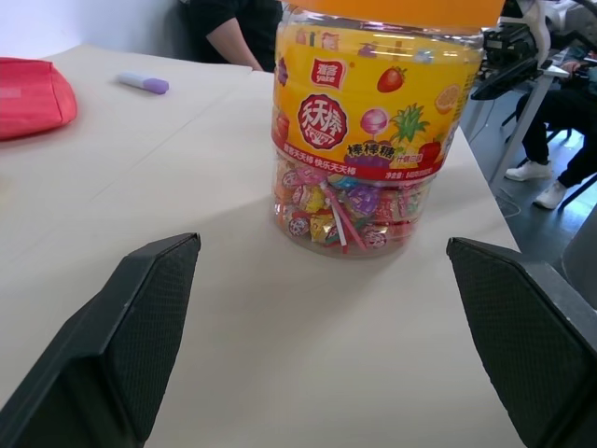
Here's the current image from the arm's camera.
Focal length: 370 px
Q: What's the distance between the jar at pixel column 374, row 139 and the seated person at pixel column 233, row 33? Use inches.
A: 39.3 inches.
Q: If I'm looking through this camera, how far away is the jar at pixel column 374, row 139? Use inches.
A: 8.1 inches.
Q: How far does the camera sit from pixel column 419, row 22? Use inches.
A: 6.7 inches.
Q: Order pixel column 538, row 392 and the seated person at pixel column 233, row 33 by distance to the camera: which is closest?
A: Pixel column 538, row 392.
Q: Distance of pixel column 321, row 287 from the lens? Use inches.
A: 9.7 inches.
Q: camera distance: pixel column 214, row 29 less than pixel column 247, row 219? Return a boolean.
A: False
